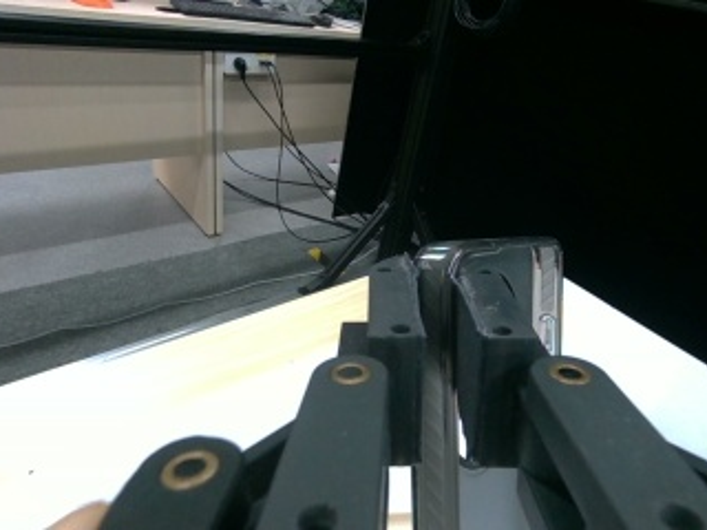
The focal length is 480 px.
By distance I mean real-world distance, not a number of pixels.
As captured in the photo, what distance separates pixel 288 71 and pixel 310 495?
1.719 meters

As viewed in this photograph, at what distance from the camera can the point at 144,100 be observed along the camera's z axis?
1459 millimetres

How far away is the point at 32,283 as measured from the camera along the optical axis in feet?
4.928

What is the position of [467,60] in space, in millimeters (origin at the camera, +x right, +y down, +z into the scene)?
(319, -571, 1315)

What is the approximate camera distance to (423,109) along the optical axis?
4.631ft

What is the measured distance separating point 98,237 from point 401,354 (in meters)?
1.887

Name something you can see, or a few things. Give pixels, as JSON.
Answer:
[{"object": "grey case", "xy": [509, 270]}]

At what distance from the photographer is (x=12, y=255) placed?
5.254 feet

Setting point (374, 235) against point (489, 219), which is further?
point (374, 235)

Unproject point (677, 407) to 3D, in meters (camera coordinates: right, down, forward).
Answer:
(0.327, 0.144, 0.457)

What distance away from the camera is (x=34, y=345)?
1305 mm

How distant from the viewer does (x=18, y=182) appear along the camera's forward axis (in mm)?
1982

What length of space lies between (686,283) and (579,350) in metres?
0.667

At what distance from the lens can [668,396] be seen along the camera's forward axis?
46.9 centimetres

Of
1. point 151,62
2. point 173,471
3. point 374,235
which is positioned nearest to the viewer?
point 173,471

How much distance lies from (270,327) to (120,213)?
5.291 feet

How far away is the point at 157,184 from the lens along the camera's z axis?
2.125 m

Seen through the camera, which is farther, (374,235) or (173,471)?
(374,235)
